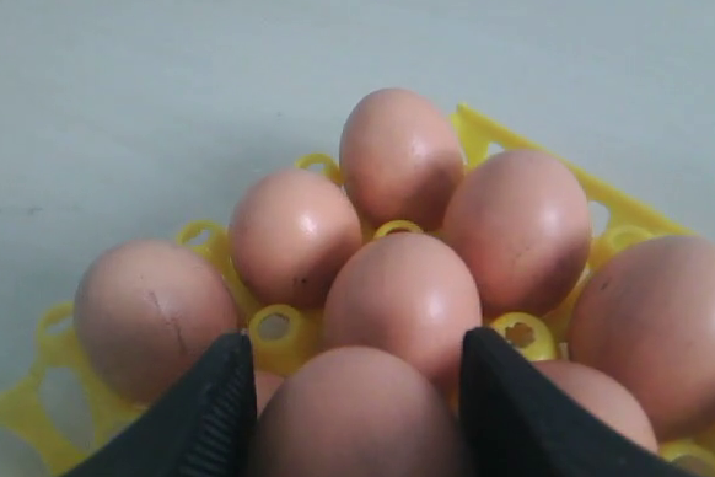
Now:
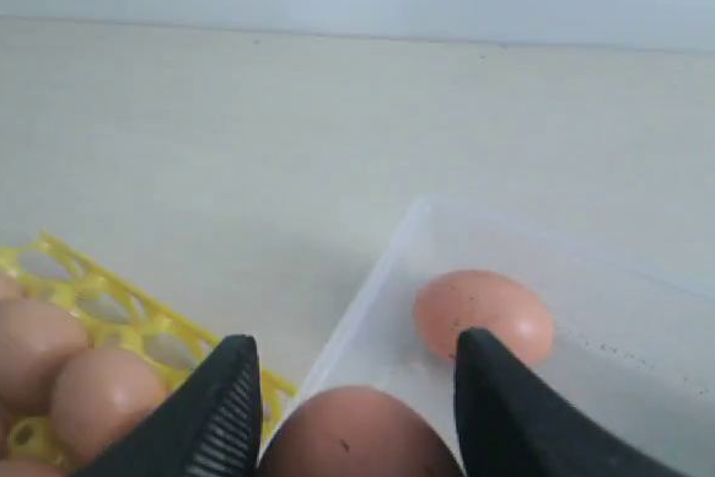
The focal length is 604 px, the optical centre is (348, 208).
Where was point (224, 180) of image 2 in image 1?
[648, 108]
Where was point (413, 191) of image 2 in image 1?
out of view
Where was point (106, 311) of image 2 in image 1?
hidden
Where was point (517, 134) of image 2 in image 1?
out of view
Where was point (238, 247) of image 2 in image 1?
[688, 189]
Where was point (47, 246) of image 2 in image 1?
[465, 123]
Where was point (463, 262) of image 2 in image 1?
out of view
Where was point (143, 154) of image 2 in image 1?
[527, 63]
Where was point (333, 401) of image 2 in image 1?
on the gripper
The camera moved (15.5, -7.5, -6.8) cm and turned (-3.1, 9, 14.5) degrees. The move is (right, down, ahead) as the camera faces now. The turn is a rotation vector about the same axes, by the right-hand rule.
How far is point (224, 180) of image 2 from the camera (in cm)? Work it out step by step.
In image 1: (648, 108)
Lens distortion: small
With the camera's turn undone = (648, 108) rotated by (3.1, -9, -14.5) degrees = (505, 24)
Disparity in x = 505 − 224 = 281 px
Pixels from centre = 505 − 348 = 157 px
Depth = (focal length × move right − pixels from centre × move ahead) / disparity = (604 × 15.5 − 157 × (-6.8)) / 281 = (9362 − (-1067.6)) / 281 = 10429.6 / 281 = 37.1 cm
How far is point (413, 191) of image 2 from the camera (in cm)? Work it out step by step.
In image 1: out of view, so can't triangulate
Estimated depth ≈ 34.6 cm
